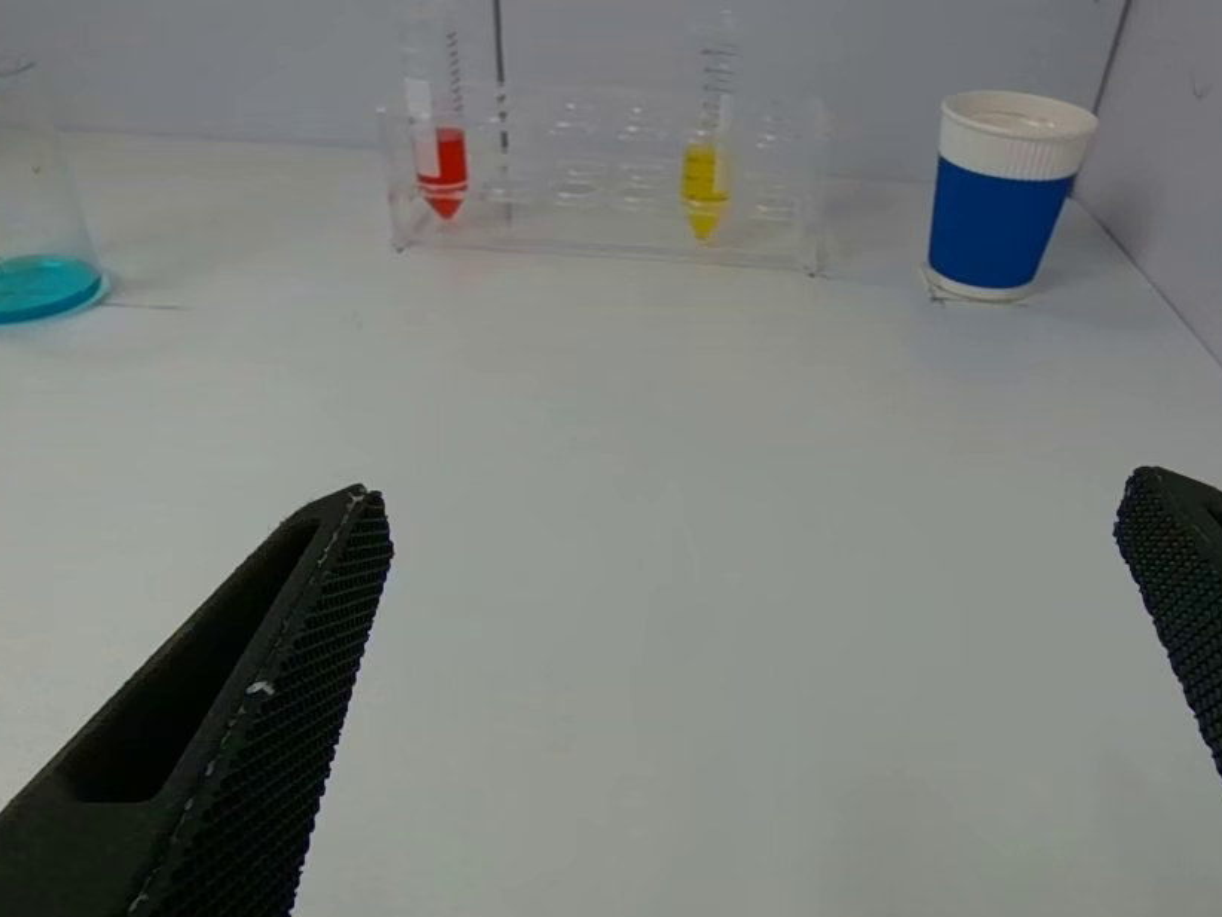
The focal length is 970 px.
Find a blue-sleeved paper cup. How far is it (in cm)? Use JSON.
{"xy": [1011, 146], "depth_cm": 45.9}
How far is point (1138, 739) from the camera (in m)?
0.278
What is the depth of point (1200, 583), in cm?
10.7
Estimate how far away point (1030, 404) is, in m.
0.428
